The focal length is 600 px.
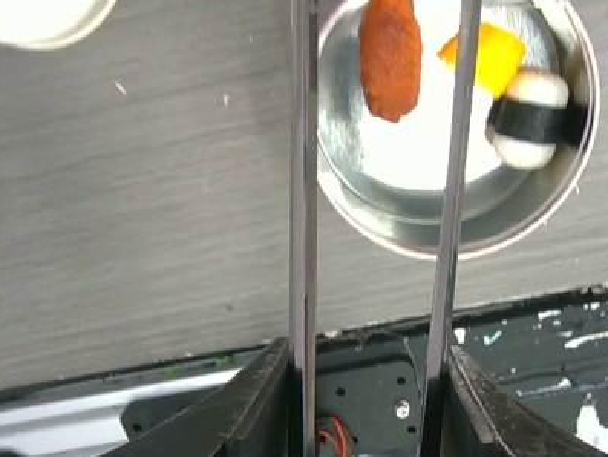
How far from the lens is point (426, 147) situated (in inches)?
13.21

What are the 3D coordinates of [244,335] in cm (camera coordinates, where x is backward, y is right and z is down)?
(-38.7, -3.8, 6.9)

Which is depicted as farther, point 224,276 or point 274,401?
point 224,276

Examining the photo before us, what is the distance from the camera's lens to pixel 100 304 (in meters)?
0.388

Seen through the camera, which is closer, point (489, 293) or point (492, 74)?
point (492, 74)

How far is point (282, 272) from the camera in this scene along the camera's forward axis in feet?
1.215

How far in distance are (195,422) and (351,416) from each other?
12.58 inches

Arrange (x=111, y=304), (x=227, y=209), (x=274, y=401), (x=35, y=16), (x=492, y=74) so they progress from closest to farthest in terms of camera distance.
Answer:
(x=274, y=401)
(x=492, y=74)
(x=35, y=16)
(x=227, y=209)
(x=111, y=304)

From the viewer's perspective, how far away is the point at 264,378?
0.378 feet

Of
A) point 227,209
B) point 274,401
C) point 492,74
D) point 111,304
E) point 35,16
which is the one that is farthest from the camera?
point 111,304

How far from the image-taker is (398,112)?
31.2 centimetres

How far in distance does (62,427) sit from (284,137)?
256 millimetres

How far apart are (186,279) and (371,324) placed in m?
0.119

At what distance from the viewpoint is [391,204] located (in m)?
0.344

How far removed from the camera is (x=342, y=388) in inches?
15.30

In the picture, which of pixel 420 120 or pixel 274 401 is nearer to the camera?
pixel 274 401

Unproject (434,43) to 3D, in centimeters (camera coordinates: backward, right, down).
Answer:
(-31.8, 6.9, -9.6)

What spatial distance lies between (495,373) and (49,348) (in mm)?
291

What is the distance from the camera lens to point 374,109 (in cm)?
31.5

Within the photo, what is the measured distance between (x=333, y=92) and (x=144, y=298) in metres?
0.171

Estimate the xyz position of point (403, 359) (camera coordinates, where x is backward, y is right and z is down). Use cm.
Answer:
(-38.2, 6.5, 8.5)

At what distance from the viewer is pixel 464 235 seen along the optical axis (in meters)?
0.319

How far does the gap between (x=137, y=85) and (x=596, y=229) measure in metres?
0.274
